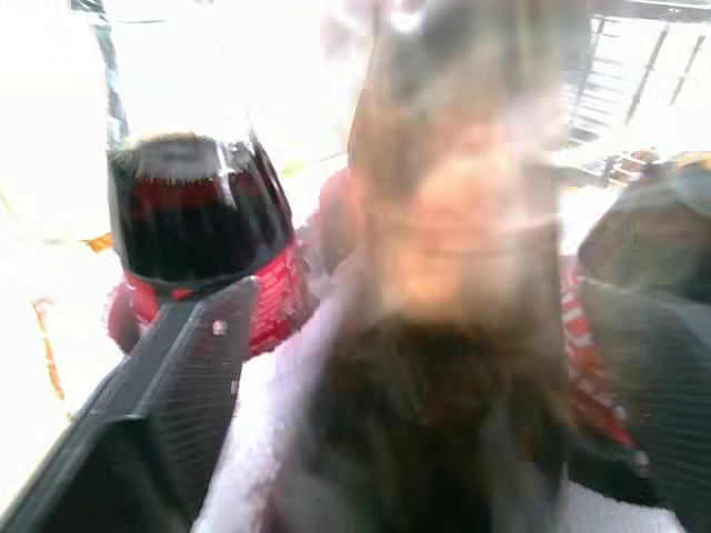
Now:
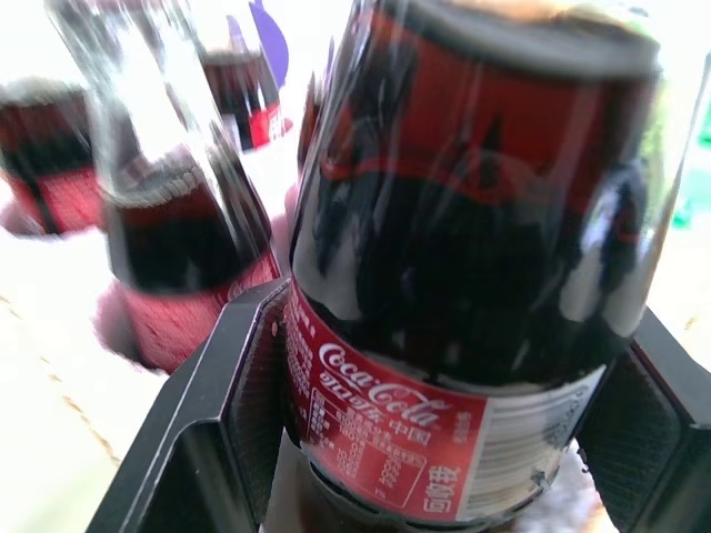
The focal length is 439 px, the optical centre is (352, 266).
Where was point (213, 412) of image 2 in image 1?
moved
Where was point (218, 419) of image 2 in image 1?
moved
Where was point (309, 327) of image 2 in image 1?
moved
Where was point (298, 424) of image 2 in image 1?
on the gripper
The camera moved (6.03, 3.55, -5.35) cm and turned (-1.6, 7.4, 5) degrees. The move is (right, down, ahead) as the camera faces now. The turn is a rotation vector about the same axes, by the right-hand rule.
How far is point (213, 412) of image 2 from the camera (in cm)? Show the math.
Match in image 1: it moved, so can't triangulate
Estimated depth ~ 5.7 cm
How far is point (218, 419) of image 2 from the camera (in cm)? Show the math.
Match in image 1: it moved, so can't triangulate
Estimated depth ~ 5.6 cm
